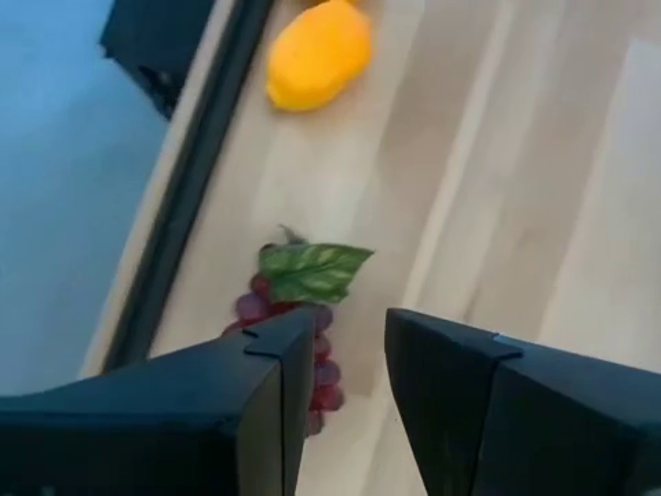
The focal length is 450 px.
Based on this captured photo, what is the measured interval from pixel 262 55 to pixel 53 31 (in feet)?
3.690

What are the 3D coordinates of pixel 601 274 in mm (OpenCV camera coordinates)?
(180, 18, 303)

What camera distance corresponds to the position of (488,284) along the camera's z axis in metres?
0.299

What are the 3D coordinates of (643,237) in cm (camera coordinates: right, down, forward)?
(21.0, -0.7, 30.6)

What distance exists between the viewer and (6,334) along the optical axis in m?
1.020

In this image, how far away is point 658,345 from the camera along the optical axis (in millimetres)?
301

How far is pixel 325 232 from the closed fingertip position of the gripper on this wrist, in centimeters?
18.9

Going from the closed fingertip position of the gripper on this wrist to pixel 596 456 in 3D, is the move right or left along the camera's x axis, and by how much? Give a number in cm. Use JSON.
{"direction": "right", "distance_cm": 2.0}

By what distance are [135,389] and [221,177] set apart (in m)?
0.257

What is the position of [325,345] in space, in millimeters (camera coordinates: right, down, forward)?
(-3, 55, 252)

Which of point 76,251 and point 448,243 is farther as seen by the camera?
point 76,251

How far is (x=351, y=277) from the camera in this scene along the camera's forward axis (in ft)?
0.795

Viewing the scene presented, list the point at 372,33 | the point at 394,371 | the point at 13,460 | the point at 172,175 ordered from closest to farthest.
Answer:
the point at 13,460 → the point at 394,371 → the point at 172,175 → the point at 372,33

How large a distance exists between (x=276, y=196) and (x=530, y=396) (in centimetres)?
25.3

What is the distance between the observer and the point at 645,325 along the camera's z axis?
0.989ft

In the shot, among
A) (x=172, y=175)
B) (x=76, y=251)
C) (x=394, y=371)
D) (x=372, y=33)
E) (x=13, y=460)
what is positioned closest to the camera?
(x=13, y=460)

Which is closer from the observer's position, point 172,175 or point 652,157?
point 172,175

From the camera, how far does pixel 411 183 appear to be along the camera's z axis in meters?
0.301

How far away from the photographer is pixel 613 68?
315 millimetres

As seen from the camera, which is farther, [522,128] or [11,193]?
[11,193]

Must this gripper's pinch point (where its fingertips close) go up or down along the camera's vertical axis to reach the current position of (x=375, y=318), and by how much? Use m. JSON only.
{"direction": "down", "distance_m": 0.026}

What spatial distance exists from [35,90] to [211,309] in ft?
3.698

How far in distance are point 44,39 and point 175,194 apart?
1149mm

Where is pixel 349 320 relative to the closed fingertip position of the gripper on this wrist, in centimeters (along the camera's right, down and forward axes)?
(0.6, 2.7, 18.3)

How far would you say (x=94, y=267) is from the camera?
41.12 inches

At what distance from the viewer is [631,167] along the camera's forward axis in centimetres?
31.0

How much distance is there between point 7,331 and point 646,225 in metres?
1.235
